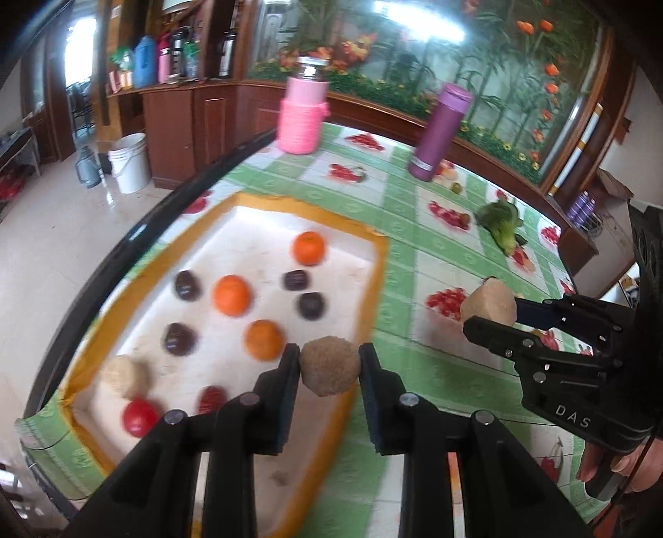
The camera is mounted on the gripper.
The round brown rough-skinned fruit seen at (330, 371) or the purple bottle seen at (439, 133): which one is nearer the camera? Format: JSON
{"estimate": "round brown rough-skinned fruit"}
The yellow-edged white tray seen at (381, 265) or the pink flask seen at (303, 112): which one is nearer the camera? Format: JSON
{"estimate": "yellow-edged white tray"}
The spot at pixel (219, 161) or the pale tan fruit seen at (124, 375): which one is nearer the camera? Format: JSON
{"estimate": "pale tan fruit seen at (124, 375)"}
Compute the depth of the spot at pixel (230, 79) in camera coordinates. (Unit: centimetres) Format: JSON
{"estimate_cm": 94.6}
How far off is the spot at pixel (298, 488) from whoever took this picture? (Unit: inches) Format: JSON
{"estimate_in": 5.3}
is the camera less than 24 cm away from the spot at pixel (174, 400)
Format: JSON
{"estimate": true}
